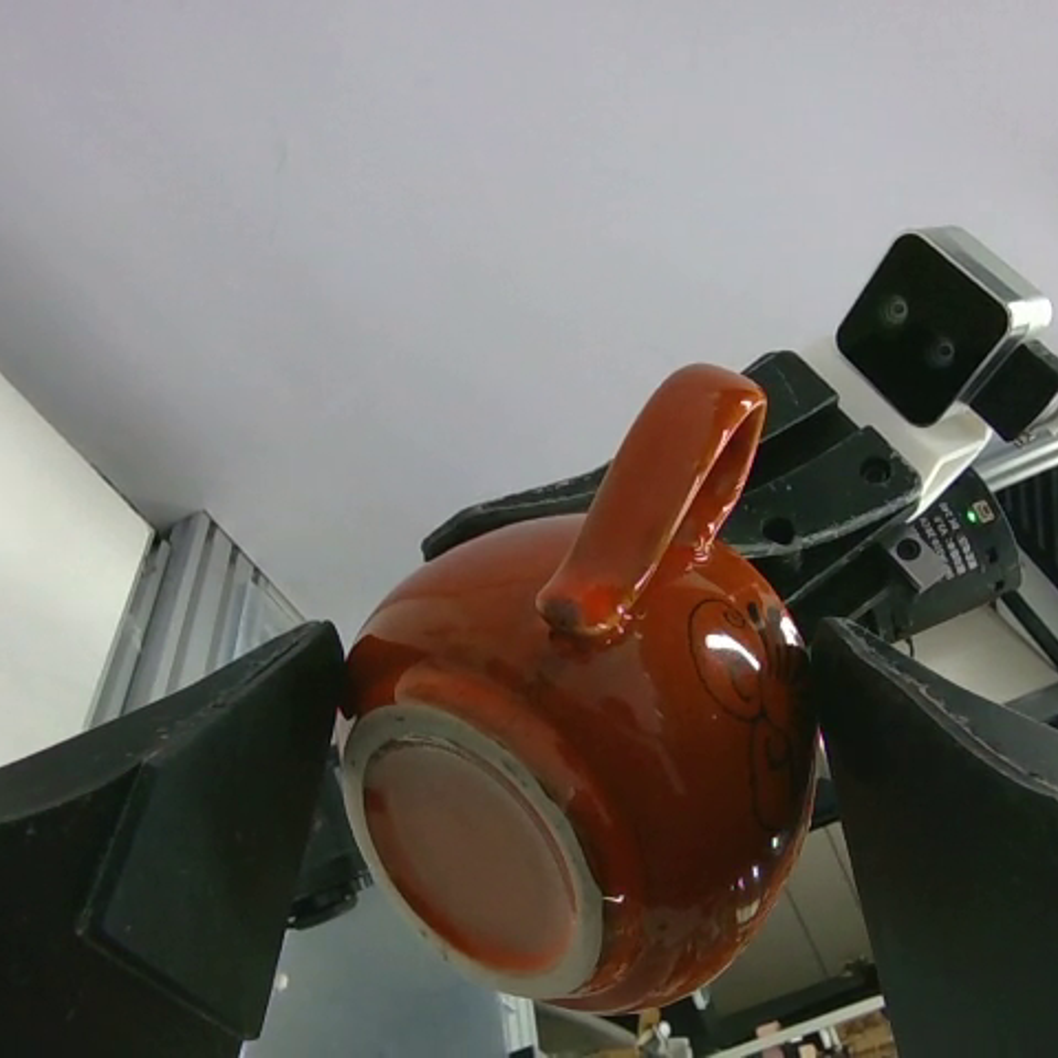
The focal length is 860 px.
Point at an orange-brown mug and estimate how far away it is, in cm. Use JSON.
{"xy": [583, 739], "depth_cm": 11.3}
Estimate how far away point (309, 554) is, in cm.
75.4
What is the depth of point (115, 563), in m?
0.574
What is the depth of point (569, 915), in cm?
11.4
